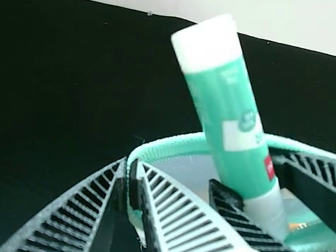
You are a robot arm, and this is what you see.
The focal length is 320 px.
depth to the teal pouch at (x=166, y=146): 155 mm
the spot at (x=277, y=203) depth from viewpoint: 123 mm
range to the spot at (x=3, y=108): 375 mm
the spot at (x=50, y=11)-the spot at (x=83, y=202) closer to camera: the spot at (x=83, y=202)
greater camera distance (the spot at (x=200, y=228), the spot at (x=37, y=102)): the spot at (x=37, y=102)
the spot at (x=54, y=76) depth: 401 mm
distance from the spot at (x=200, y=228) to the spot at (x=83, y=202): 42 mm
